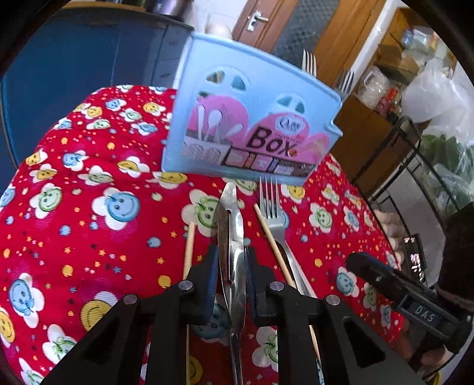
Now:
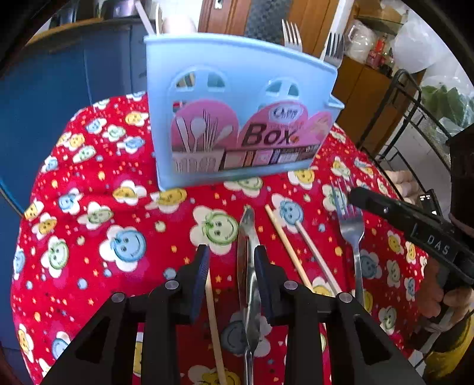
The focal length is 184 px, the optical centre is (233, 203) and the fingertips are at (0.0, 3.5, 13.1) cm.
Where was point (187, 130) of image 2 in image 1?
[204, 119]
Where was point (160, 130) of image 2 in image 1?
[181, 112]
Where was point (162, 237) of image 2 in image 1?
[156, 206]
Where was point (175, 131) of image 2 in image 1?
[194, 117]
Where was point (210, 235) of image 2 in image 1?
[200, 216]
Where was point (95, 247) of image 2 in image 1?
[89, 200]
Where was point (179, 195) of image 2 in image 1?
[180, 177]
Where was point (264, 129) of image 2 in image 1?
[268, 135]
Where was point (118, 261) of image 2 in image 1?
[108, 217]
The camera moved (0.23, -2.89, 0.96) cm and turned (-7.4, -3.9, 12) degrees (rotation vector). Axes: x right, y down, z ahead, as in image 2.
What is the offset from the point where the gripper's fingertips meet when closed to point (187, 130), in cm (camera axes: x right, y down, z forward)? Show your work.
Match in image 1: (204, 119)
Lens distortion: small
Corrected for the turn = (204, 119) rotated by (7.4, 3.9, -12) degrees = (195, 97)
Disparity in y = 97 − 130 = -33 px
Pixels from centre = 97 − 203 = -106 px
Depth = (focal length × move down − pixels from centre × move ahead) ÷ disparity = (184 × (-2.89) − (-106) × 0.96) ÷ (-33) = (-531.76 − (-101.76)) ÷ (-33) = -430 ÷ (-33) = 13.0 cm
Right of the camera ≈ -3.5 cm
Down from the camera ≈ -5.6 cm
Offset = (right, down, depth) − fingertips = (-3.5, -5.6, 13.0) − (0.0, 3.5, 13.1) = (-3.5, -9.1, -0.1) cm
Between the fingers? no
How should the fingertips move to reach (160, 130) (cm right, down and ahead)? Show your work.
Match in image 1: (181, 112)
Lens distortion: significant, but it mostly cancels in the depth
Corrected for the turn = (181, 112) rotated by (7.4, 3.9, -12) degrees = (170, 95)
Disparity in y = 95 − 130 = -35 px
Pixels from centre = 95 − 203 = -108 px
Depth = (focal length × move down − pixels from centre × move ahead) ÷ disparity = (184 × (-2.89) − (-108) × 0.96) ÷ (-35) = (-531.76 − (-103.68)) ÷ (-35) = -428.08 ÷ (-35) = 12.2 cm
Right of the camera ≈ -5.5 cm
Down from the camera ≈ -5.5 cm
Offset = (right, down, depth) − fingertips = (-5.5, -5.5, 12.2) − (0.0, 3.5, 13.1) = (-5.5, -9.0, -0.9) cm
Between the fingers? no
